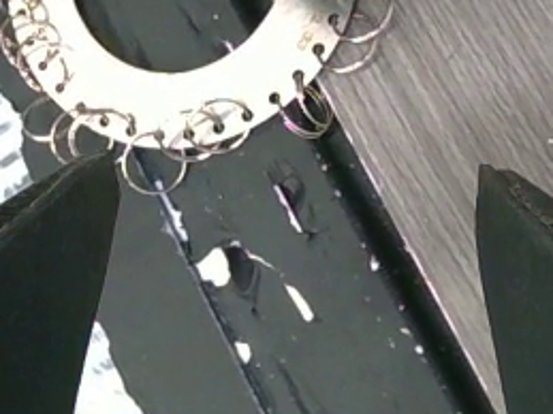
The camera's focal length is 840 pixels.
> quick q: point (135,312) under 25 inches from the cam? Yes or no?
Yes.
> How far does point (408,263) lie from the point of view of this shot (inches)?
11.1 inches.
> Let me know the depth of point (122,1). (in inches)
12.1 inches.
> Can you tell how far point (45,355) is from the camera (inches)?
4.7 inches.
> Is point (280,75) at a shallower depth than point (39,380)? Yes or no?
No.
